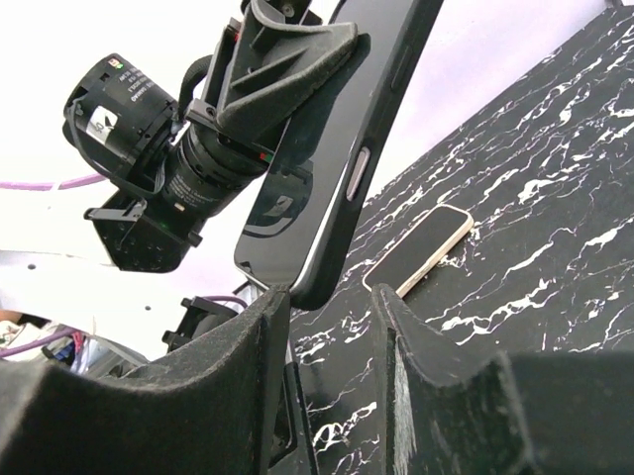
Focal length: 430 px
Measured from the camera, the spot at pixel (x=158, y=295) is 46.6 centimetres away.
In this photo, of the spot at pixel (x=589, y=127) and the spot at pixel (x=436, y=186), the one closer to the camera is the spot at pixel (x=589, y=127).
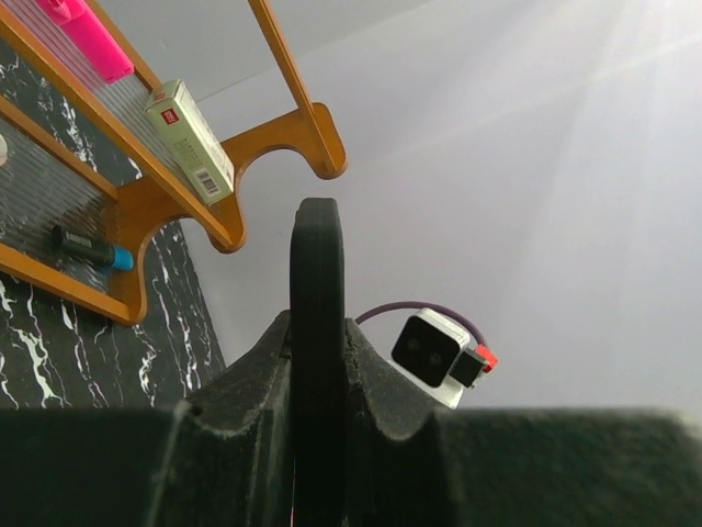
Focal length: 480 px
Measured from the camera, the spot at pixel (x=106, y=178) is 62.3 centimetres away.
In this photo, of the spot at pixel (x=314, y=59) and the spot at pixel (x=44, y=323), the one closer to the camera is the spot at pixel (x=44, y=323).
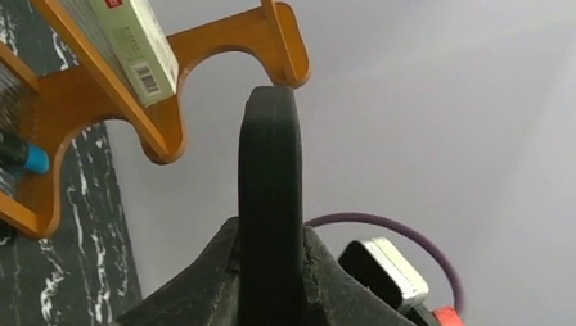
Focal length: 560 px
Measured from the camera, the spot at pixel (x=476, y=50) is 80.5 centimetres away.
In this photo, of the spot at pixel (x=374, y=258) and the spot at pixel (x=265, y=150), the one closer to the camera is the spot at pixel (x=265, y=150).
